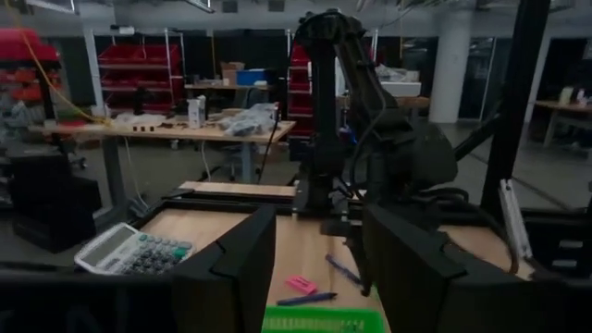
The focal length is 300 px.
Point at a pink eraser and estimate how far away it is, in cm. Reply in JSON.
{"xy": [297, 281], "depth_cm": 45.1}
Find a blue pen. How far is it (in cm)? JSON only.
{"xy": [324, 296], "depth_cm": 41.9}
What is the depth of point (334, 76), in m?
0.578
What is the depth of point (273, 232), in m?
0.095
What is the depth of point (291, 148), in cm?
384.2
